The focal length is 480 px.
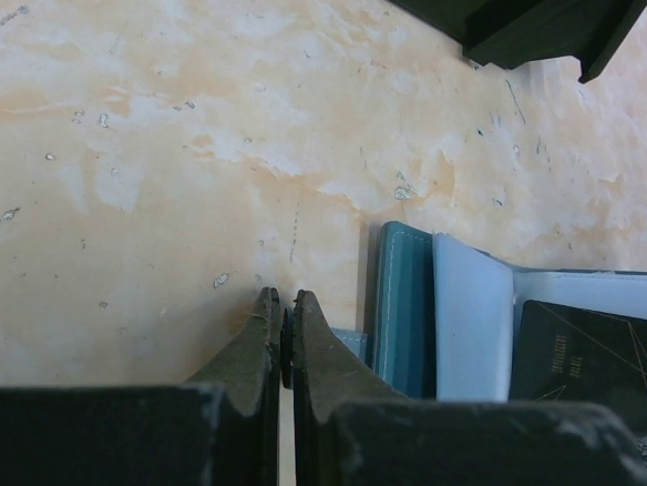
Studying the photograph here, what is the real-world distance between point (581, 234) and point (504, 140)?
6.7 centimetres

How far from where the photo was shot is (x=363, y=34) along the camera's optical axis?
0.667 ft

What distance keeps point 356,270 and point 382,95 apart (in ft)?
0.25

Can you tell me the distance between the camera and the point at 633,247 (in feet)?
0.93

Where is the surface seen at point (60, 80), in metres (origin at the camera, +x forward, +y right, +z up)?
(0.132, -0.076, 0.047)

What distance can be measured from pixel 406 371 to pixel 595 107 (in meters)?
0.22

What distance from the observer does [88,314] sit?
0.407ft

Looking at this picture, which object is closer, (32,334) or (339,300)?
(32,334)

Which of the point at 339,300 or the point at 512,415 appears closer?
the point at 512,415

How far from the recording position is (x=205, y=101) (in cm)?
15.6

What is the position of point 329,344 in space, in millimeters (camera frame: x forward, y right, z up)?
(100, 1, -21)

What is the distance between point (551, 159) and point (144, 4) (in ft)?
0.69

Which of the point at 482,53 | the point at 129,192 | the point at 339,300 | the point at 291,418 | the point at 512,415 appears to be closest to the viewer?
the point at 512,415

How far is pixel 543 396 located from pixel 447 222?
0.256 ft

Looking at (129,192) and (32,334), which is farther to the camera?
(129,192)

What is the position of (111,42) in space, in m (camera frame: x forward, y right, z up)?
(0.143, -0.066, 0.062)

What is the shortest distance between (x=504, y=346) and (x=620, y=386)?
4.2 cm

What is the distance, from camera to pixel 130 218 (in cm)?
13.5

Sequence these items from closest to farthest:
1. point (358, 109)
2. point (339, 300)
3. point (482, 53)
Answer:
1. point (339, 300)
2. point (358, 109)
3. point (482, 53)

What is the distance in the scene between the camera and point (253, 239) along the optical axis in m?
0.15

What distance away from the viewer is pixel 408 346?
17.4 centimetres

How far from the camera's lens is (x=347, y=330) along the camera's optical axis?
168 mm

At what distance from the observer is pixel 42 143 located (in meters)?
0.13
